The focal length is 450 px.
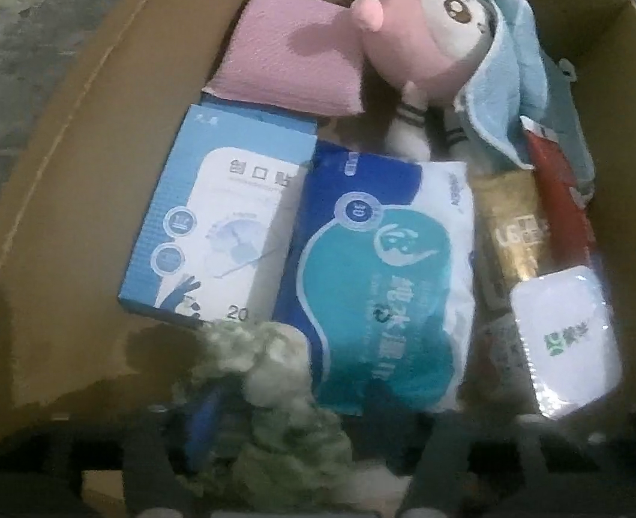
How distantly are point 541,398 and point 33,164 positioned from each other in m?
0.202

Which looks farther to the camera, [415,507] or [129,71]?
[129,71]

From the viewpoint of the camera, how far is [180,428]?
91 millimetres

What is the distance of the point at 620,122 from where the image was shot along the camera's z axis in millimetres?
244

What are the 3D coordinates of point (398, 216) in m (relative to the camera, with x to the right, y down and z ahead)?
(0.035, -0.018, 0.193)

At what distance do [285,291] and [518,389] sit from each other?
0.372 ft

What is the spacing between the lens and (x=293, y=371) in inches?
5.97

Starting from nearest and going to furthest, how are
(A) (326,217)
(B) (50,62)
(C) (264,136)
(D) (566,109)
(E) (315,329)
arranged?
(E) (315,329) → (A) (326,217) → (C) (264,136) → (D) (566,109) → (B) (50,62)

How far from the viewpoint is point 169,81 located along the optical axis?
18.4 cm

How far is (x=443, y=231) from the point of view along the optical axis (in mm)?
190

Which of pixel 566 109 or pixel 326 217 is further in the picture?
pixel 566 109

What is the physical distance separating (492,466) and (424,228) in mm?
126

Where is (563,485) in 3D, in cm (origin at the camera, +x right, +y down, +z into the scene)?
(4.2, 3.7, 6.1)

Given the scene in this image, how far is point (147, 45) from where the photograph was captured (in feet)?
0.487

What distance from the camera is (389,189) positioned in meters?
0.200

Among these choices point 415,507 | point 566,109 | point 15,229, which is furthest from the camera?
point 566,109

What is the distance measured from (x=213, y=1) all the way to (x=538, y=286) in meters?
0.216

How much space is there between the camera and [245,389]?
0.146m

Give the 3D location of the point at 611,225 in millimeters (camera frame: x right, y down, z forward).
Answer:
(187, -24, 241)

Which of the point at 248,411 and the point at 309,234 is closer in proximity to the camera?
the point at 248,411

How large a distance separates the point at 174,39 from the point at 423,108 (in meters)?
0.138

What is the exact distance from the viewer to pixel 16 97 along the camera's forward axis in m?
0.664

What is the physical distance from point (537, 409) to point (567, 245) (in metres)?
0.108
